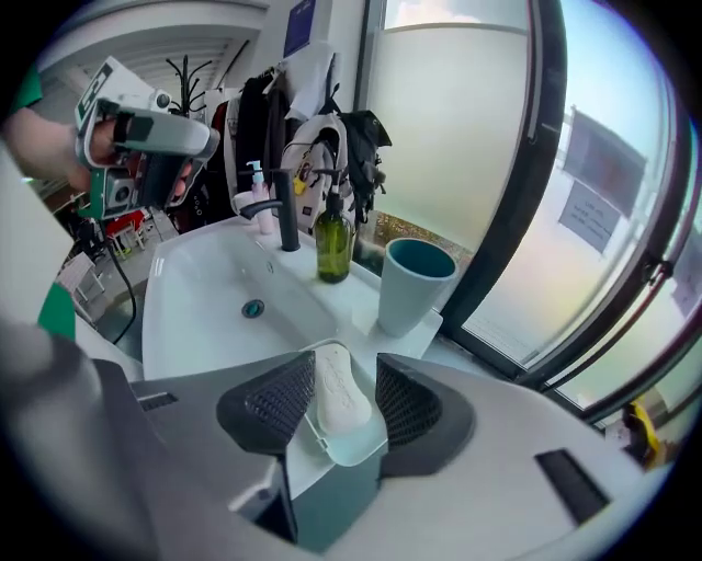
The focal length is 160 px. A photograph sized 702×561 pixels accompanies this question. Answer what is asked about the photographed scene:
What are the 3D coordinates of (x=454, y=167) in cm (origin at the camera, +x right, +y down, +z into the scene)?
(54.8, -55.5, 67.3)

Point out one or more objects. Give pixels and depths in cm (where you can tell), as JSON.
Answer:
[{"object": "green bottle", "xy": [335, 247], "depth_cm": 26.4}, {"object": "black faucet", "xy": [286, 214], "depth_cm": 32.9}, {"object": "teal cup", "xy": [411, 286], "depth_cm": 15.0}, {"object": "soap dish", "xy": [353, 453]}, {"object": "white sink", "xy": [210, 297], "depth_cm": 37.9}]

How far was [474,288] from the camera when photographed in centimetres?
78.8

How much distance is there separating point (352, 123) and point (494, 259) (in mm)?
893

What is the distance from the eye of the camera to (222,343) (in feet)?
1.021

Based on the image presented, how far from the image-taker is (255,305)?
40.1 cm

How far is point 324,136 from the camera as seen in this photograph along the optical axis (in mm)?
506

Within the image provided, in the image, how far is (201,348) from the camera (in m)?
0.289

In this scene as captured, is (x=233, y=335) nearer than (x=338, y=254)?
No

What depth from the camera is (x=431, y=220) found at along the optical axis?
2.909 feet

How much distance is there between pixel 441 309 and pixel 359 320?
961mm

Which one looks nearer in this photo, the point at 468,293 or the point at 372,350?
the point at 372,350

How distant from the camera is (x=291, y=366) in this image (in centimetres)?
8.3

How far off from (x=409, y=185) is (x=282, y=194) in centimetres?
85.4

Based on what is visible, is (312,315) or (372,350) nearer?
(372,350)

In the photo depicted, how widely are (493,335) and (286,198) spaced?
1323 mm

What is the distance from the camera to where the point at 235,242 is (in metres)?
0.449

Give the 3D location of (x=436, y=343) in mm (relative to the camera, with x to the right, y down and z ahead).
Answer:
(607, 477, 1014)
